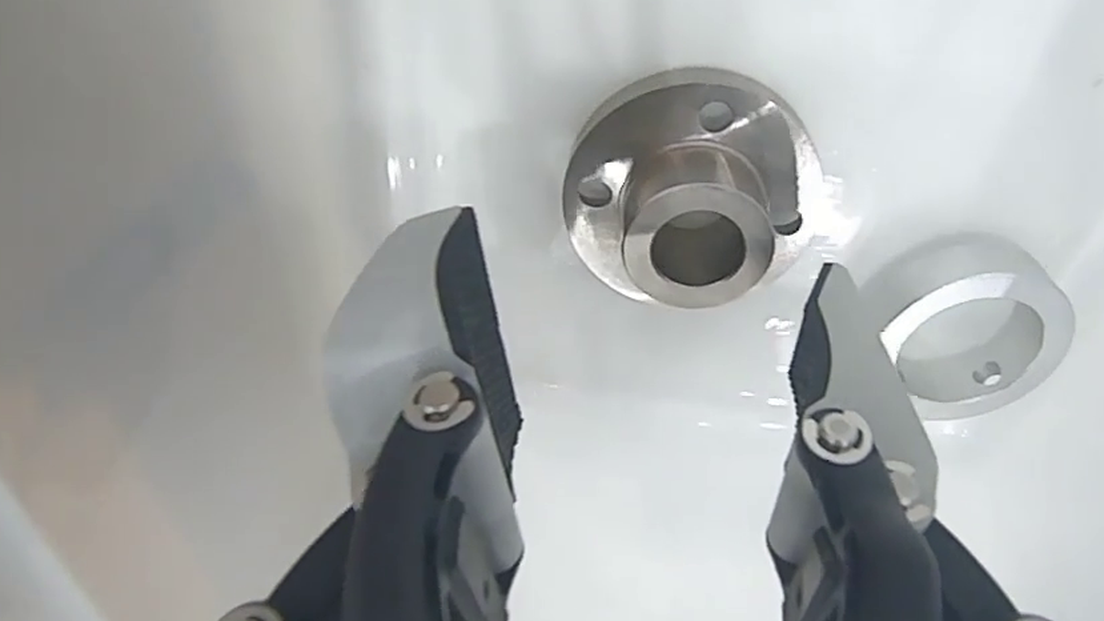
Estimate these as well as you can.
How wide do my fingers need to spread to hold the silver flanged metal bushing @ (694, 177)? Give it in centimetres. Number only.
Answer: 5.2
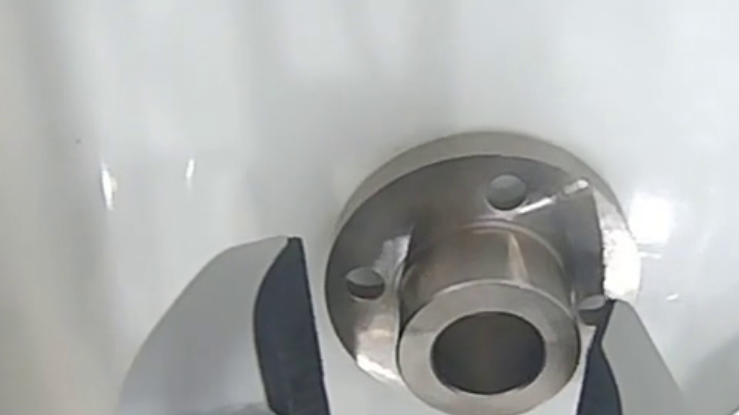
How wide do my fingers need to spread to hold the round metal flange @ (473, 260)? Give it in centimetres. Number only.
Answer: 4.5
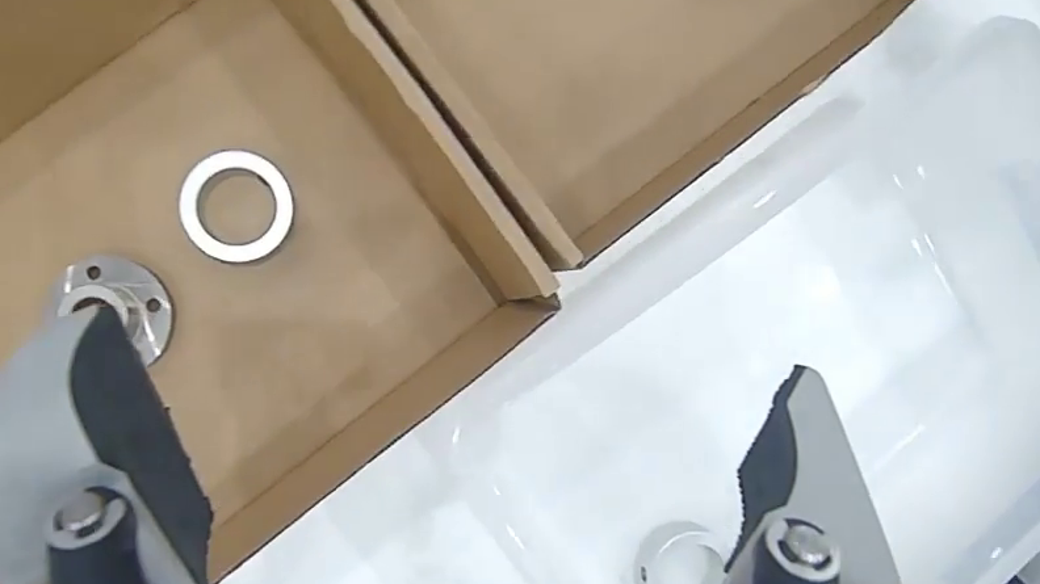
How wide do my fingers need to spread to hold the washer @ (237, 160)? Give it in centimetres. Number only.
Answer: 5.1
